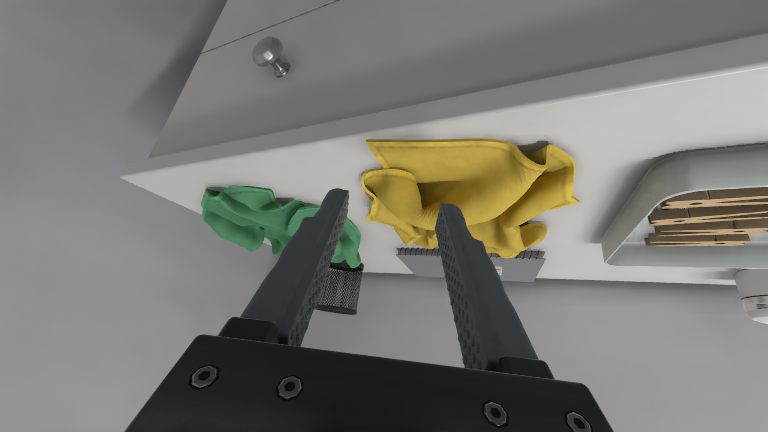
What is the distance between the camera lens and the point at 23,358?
0.385 m

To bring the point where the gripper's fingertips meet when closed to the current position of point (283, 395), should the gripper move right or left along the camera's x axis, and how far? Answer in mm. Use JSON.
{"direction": "left", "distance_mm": 22}

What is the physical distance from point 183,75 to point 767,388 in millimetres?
1064

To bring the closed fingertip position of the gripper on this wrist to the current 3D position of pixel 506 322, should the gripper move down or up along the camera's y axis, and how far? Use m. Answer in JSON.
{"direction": "down", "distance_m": 0.035}

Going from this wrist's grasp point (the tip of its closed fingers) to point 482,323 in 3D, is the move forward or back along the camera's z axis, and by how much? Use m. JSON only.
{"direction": "back", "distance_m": 0.081}

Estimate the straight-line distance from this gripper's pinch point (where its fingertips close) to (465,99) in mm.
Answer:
91

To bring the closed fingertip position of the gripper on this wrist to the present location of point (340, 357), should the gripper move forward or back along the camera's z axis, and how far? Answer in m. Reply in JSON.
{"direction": "back", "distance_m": 0.109}

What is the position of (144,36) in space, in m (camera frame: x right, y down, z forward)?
(-0.430, -0.322, 0.532)

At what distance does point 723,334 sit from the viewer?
43.0cm

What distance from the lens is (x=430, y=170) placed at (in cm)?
24.7

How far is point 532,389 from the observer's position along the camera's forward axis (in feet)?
0.191

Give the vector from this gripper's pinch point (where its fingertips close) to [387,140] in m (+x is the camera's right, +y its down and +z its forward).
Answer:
(-0.003, -0.052, 0.049)

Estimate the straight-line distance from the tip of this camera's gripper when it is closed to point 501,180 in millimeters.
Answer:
96

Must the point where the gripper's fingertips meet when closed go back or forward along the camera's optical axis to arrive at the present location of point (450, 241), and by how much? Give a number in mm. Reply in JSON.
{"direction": "back", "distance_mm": 37}

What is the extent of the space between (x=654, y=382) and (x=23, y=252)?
89.7cm

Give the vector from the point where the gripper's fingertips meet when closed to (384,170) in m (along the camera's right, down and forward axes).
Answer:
(-0.005, -0.035, 0.081)

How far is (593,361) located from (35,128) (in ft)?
2.907

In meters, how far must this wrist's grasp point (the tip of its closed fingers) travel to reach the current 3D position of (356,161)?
0.098

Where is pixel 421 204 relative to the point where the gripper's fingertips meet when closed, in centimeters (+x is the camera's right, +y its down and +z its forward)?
(2.6, -0.6, 7.8)

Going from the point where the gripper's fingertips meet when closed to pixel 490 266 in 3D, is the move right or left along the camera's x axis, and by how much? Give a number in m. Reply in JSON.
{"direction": "right", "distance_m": 0.035}
